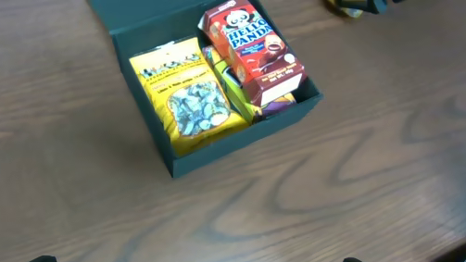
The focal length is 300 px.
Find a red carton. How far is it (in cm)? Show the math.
Position in the image: (269, 68)
Edges: (230, 64), (275, 33)
Size in pixels = √((275 - 230)² + (64 - 33)²) = 55 px
True size ≈ 6.5 cm
Depth = focal length × true size / size in pixels = 300 × 6.5 / 55 = 35.5 cm
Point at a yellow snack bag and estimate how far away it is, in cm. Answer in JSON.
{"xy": [198, 117], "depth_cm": 39.1}
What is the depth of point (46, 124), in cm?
41.1
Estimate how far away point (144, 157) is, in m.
0.407
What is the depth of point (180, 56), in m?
0.416
